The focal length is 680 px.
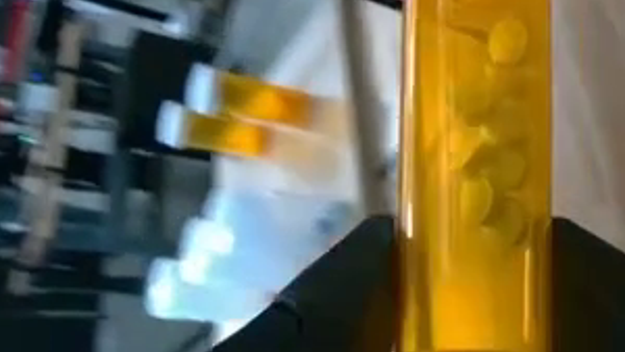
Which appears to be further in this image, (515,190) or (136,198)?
(136,198)

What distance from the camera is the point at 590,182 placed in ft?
1.26

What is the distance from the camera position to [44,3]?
406.1 cm

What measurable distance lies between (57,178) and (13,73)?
0.72 m

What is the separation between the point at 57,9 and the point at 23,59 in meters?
0.35

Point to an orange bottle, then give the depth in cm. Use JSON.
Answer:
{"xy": [478, 169], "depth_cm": 9.1}

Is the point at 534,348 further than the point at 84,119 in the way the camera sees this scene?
No

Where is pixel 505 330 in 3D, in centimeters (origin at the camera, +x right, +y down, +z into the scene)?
(2.5, 2.0, 8.7)

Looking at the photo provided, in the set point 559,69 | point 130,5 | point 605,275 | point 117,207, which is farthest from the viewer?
point 130,5

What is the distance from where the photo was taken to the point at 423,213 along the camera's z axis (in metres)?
0.09

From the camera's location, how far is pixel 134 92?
130.75 inches

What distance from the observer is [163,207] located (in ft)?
12.26

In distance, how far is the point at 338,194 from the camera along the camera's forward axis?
13.84 inches

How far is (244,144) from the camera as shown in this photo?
45.6 cm

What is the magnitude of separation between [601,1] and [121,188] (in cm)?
340.9

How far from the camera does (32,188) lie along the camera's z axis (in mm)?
3686

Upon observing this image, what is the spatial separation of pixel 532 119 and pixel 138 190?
12.128 feet

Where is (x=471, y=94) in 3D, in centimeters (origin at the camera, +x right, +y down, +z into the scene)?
(2.2, -1.1, 9.2)
